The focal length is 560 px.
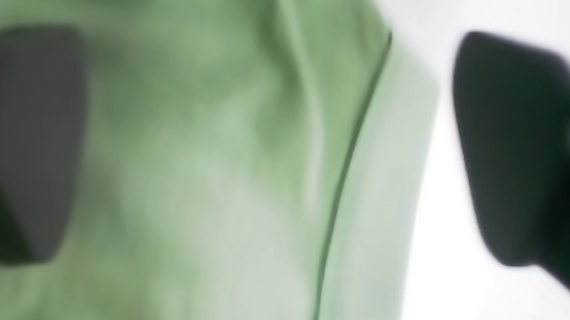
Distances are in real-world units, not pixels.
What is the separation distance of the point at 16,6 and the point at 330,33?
0.123 meters

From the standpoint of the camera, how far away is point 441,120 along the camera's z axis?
251 millimetres

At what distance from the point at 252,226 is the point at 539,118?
6.36 inches

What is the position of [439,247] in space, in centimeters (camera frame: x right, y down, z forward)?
(6.8, 3.7, 25.5)

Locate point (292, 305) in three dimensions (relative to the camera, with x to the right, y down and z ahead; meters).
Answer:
(0.003, 0.058, 0.234)

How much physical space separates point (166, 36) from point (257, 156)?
0.060m

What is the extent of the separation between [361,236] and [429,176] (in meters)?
0.041

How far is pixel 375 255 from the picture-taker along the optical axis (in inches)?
9.64

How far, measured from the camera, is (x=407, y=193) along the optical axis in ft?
0.815

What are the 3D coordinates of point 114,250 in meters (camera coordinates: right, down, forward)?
(-0.064, 0.033, 0.211)

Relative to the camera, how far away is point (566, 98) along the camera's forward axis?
0.072 m

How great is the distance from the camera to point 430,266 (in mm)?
253

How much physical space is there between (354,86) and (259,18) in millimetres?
50

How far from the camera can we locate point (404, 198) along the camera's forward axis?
0.248 m

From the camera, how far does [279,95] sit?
22.7 cm

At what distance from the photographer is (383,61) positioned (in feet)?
0.790

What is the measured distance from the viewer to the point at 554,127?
7.3 cm
